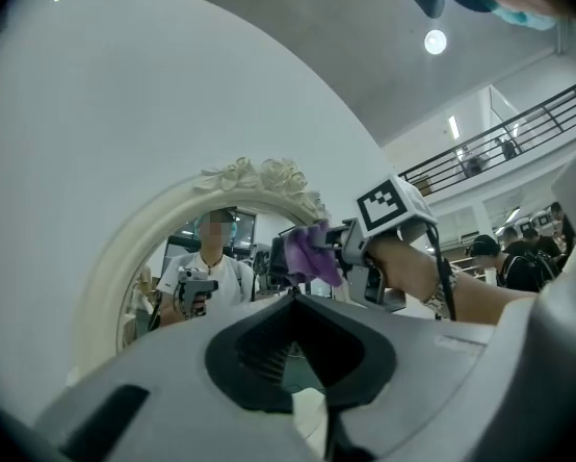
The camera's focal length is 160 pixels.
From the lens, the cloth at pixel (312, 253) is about 0.29 m away.
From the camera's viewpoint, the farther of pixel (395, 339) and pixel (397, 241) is pixel (397, 241).
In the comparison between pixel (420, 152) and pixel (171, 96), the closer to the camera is pixel (171, 96).
